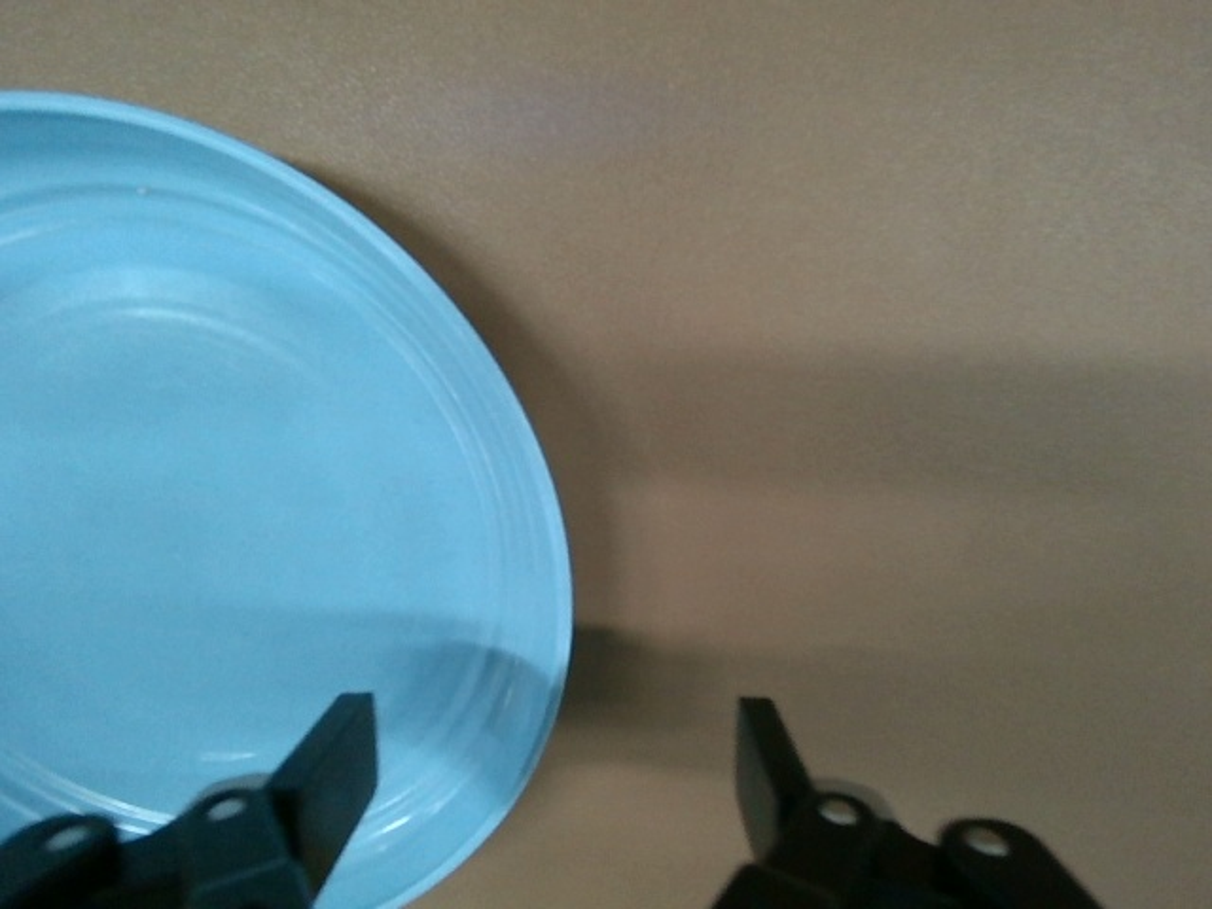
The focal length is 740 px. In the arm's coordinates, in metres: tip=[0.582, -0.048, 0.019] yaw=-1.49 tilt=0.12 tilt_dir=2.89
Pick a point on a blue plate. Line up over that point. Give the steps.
Blue plate: at (279, 500)
Spot straight below the gripper: (562, 724)
Gap right in the image ≈ -0.066 m
Gap up in the image ≈ 0.048 m
Image right, in the arm's axes = (cos(yaw), sin(yaw)) = (cos(-1.49), sin(-1.49)) = (0.081, -0.997)
Image up, in the arm's axes = (-sin(yaw), cos(yaw)) = (0.997, 0.081)
Move = gap right × image right + gap up × image up = -0.066 × (0.081, -0.997) + 0.048 × (0.997, 0.081) = (0.043, 0.070) m
Target = tip + move = (0.582, -0.048) + (0.043, 0.070) = (0.625, 0.022) m
Distance to move = √(0.043² + 0.070²) = 0.082 m
Lined up before the move (within 0.02 m)? 0.082 ≥ 0.02, so no
